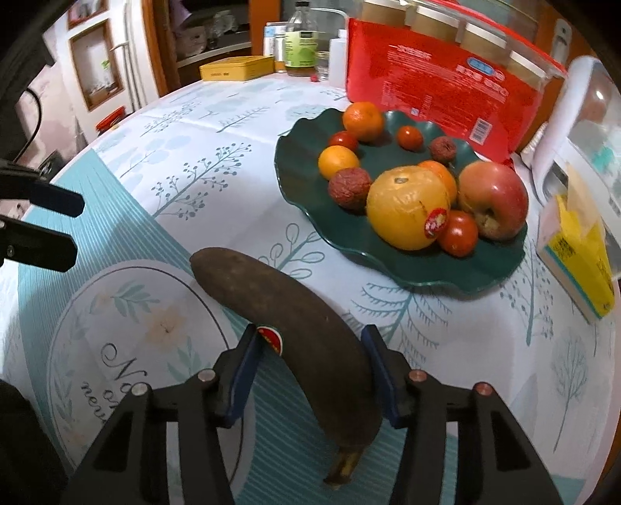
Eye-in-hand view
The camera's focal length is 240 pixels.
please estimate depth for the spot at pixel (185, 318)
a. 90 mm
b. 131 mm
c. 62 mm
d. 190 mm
b
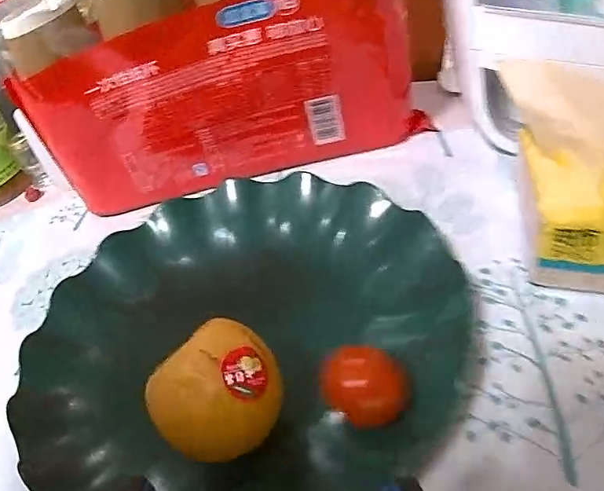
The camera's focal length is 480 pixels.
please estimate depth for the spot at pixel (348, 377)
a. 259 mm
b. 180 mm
b
